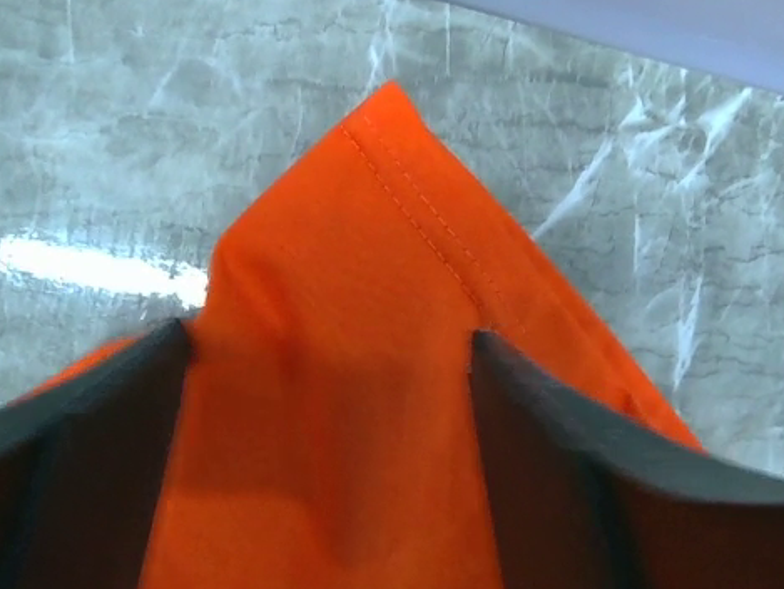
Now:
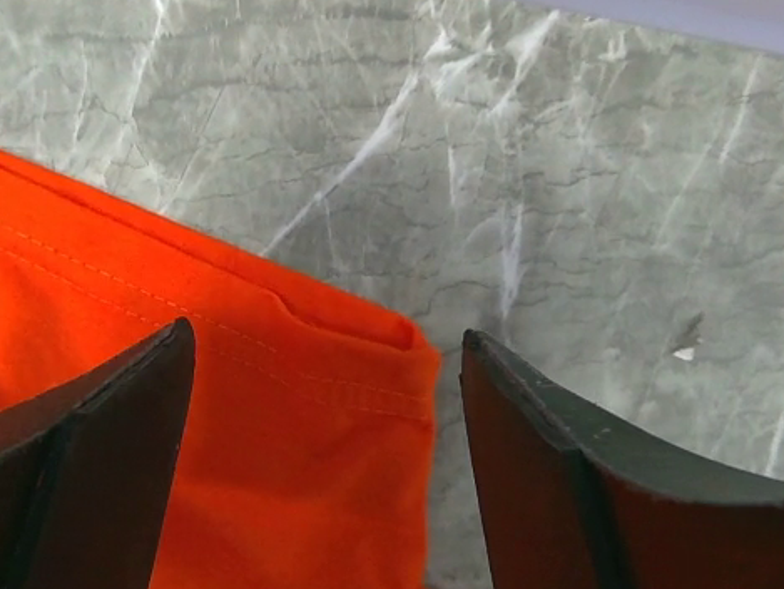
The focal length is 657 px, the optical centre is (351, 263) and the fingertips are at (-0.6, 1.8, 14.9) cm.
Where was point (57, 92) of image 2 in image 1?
[273, 135]
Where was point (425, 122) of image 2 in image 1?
[615, 190]
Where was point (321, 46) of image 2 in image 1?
[523, 108]
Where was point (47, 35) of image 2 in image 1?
[268, 80]
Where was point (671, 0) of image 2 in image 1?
out of view
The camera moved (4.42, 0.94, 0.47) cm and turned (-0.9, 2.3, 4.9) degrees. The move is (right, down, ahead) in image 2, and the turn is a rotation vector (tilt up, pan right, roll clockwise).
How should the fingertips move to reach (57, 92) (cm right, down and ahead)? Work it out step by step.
Same point in image 1: (273, 135)
Lens distortion: small
Corrected for the turn = (273, 135) rotated by (0.9, -2.3, -4.9) degrees = (235, 132)
Shift in x = 235 - 57 = 178 px
Pixels from centre = 235 - 351 = -116 px
Depth = (focal length * move right - pixels from centre * move ahead) / shift = (657 * 4.42 - (-116) * 0.47) / 178 = (2903.94 - (-54.52)) / 178 = 2958.46 / 178 = 16.6 cm
Right of the camera = (x - centre x) * depth / focal length = (57 - 351) * 16.6 / 657 = -7.4 cm
Down from the camera = (y - centre y) * depth / focal length = (92 - 263) * 16.6 / 657 = -4.3 cm
Offset = (right, down, depth) - fingertips = (-7.4, -4.3, 16.6) - (-0.6, 1.8, 14.9) = (-6.8, -6.1, 1.7) cm
Between the fingers? no
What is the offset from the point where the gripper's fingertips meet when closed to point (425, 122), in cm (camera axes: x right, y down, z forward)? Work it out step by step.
Same point in image 1: (615, 190)
Lens distortion: small
Corrected for the turn = (615, 190) rotated by (0.9, -2.3, -4.9) degrees = (578, 160)
Shift in x = 578 - 425 = 153 px
Pixels from centre = 578 - 351 = 227 px
Depth = (focal length * move right - pixels from centre * move ahead) / shift = (657 * 4.42 - 227 * 0.47) / 153 = (2903.94 - 106.69) / 153 = 2797.25 / 153 = 18.3 cm
Right of the camera = (x - centre x) * depth / focal length = (425 - 351) * 18.3 / 657 = 2.1 cm
Down from the camera = (y - centre y) * depth / focal length = (122 - 263) * 18.3 / 657 = -3.9 cm
Offset = (right, down, depth) - fingertips = (2.1, -3.9, 18.3) - (-0.6, 1.8, 14.9) = (2.7, -5.7, 3.4) cm
Between the fingers? no
